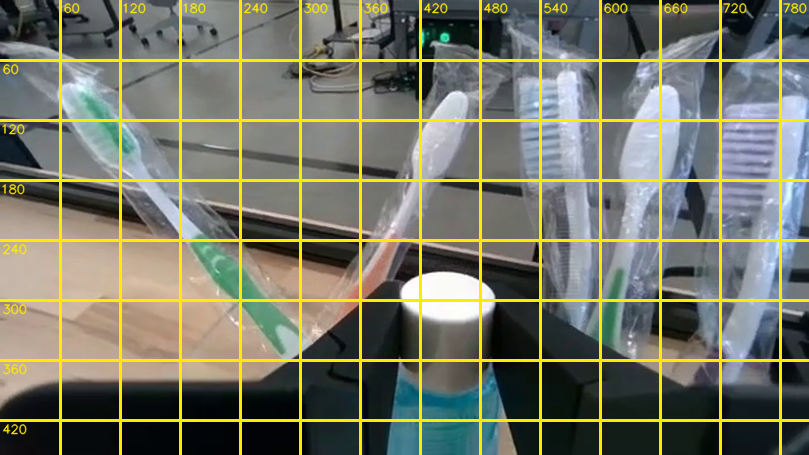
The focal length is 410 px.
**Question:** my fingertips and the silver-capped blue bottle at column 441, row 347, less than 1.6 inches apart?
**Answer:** yes

